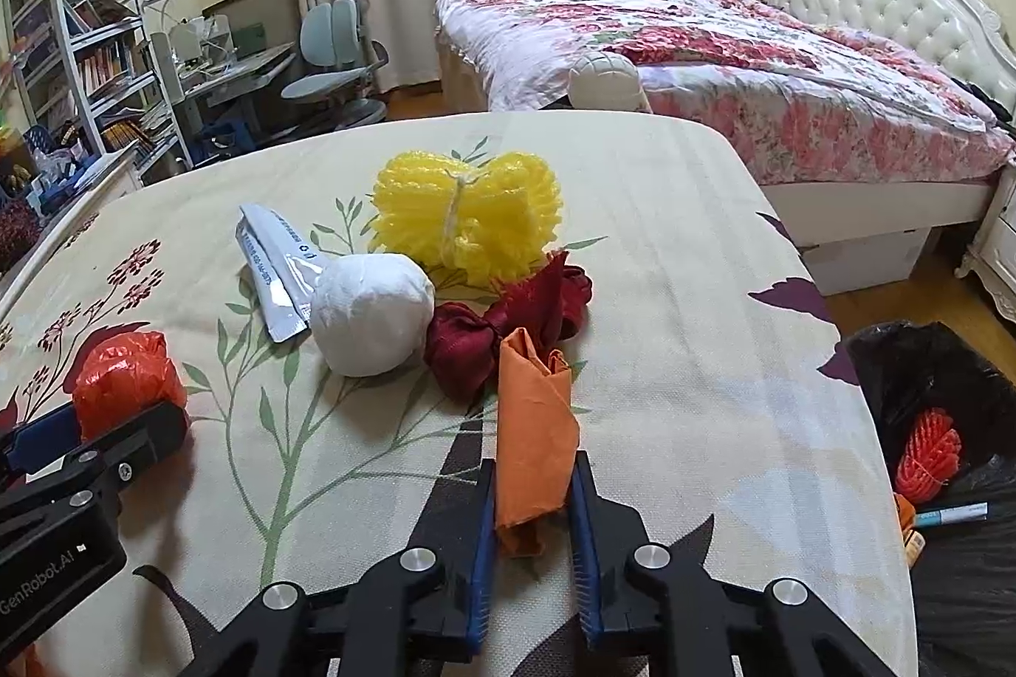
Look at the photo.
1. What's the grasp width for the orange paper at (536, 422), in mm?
20 mm
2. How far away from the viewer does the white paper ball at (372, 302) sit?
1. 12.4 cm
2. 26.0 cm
1
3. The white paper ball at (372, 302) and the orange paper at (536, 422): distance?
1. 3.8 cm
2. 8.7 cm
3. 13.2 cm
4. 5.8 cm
4
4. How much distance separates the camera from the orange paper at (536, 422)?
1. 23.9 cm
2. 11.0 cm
2
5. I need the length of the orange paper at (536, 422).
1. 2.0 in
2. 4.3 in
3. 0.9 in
1
